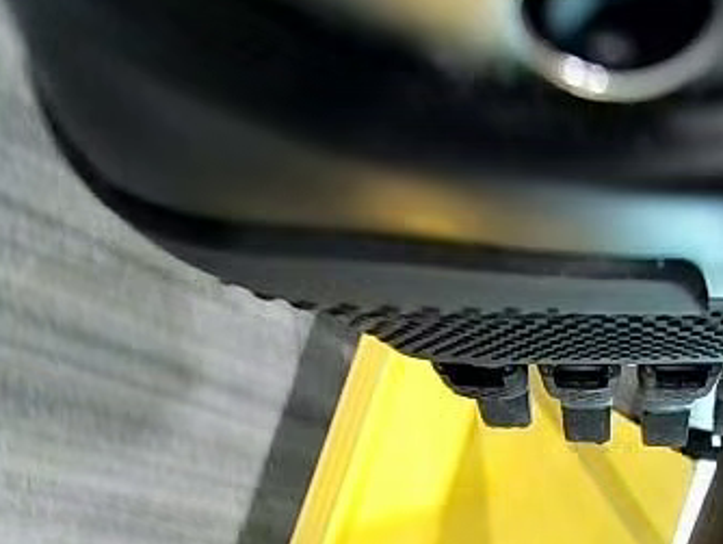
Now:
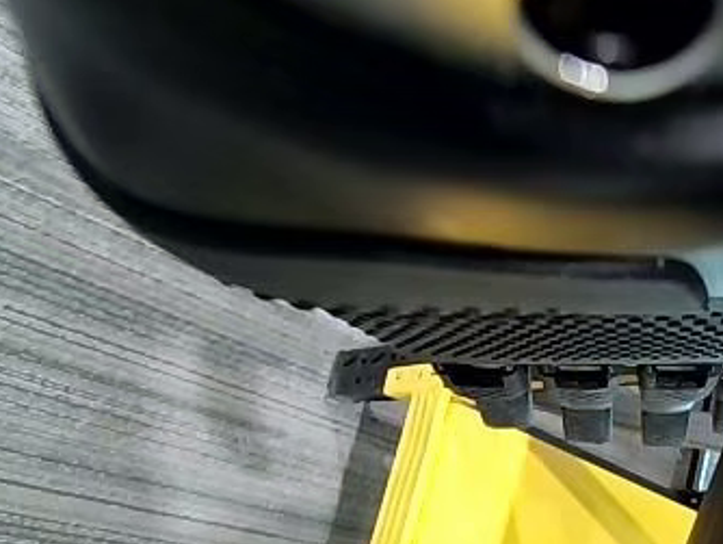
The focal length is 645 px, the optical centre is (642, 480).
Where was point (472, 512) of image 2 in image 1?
[438, 403]
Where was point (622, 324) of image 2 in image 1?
on the gripper
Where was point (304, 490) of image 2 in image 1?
[258, 371]
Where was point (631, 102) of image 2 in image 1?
on the gripper
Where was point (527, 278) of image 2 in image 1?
on the gripper
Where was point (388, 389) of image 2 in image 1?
hidden
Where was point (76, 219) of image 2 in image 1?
hidden
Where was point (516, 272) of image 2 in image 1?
on the gripper
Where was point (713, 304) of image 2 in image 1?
on the gripper
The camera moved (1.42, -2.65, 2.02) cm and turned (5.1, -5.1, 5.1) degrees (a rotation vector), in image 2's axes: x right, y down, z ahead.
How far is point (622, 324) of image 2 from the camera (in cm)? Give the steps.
In image 1: it moves with the camera, so can't triangulate
Depth ≈ 8.5 cm
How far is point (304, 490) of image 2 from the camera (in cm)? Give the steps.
In image 1: (258, 371)
Lens distortion: small
Without the rotation = (258, 371) rotated by (-5.1, 5.1, -5.1) degrees = (330, 463)
Shift in y = 463 − 490 = -27 px
Pixels from centre = 463 − 480 = -17 px
Depth = (focal length × move down − pixels from centre × move ahead) ÷ shift = (645 × (-2.65) − (-17) × 2.02) ÷ (-27) = (-1709.25 − (-34.34)) ÷ (-27) = -1674.91 ÷ (-27) = 62.0 cm
